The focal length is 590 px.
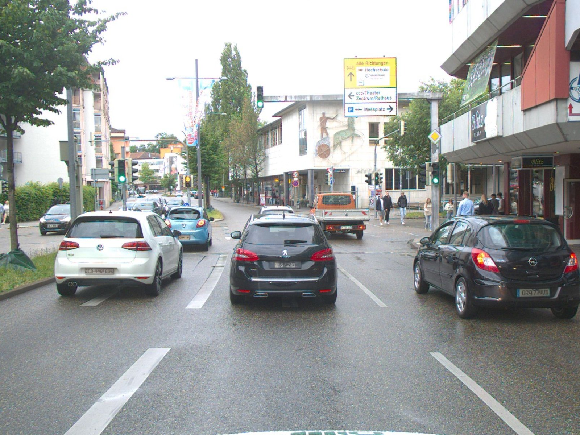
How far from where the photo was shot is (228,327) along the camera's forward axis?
7.81 m

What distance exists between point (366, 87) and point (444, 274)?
14.5 m

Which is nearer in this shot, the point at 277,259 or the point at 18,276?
the point at 277,259

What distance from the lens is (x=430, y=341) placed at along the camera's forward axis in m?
6.90

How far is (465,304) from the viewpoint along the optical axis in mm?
8587

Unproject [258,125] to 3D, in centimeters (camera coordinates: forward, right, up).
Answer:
(7873, -428, 1183)

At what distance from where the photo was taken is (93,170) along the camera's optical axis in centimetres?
6747

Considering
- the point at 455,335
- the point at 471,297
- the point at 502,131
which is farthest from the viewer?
the point at 502,131

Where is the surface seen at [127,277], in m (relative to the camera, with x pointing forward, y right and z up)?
(9.86, -2.72, -0.95)

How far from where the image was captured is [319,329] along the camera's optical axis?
7631 mm

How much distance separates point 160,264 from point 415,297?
4630mm

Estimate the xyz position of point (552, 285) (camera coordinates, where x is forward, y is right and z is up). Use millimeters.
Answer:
(7871, 3572, -879)

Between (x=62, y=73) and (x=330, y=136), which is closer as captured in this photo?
(x=62, y=73)

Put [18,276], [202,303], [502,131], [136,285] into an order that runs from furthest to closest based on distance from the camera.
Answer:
[502,131]
[18,276]
[136,285]
[202,303]

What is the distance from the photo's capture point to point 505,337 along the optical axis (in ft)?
23.8

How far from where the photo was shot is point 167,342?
23.0ft

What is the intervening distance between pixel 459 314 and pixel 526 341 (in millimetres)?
973

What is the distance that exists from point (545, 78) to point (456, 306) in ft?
22.4

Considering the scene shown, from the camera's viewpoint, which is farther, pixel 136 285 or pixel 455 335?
pixel 136 285

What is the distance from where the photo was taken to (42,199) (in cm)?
4917

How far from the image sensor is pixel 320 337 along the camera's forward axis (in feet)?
23.9

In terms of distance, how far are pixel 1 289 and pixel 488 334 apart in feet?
26.4

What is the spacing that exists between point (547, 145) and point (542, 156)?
2.92 metres
